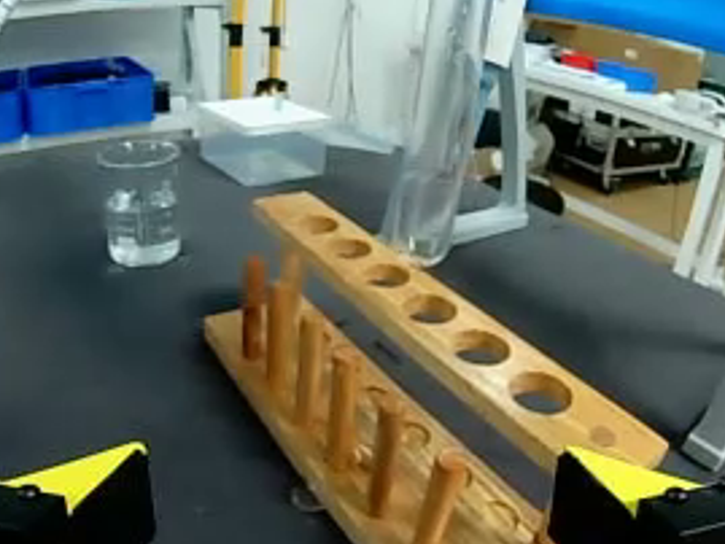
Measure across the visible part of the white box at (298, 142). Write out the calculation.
Physical size ≈ 19.9 cm
Edges: (198, 142), (367, 142)
Size in pixels = 367 - 198 = 169 px
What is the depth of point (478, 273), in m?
0.442
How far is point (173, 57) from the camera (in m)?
2.202
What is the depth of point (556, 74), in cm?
195.6
